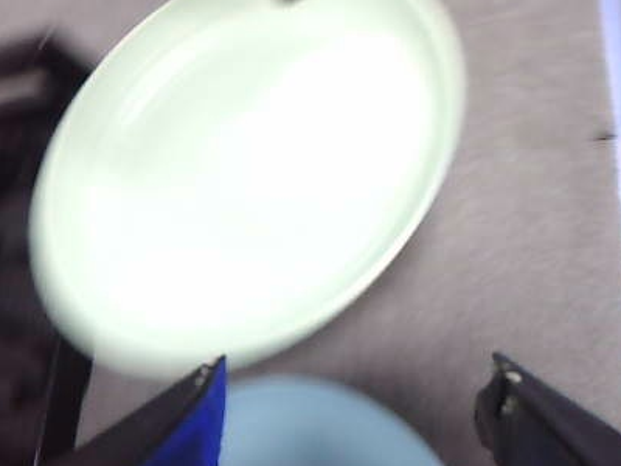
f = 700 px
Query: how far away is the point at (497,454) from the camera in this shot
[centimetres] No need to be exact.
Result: 12
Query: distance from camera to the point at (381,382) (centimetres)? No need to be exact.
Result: 32
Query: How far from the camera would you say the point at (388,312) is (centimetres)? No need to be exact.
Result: 33
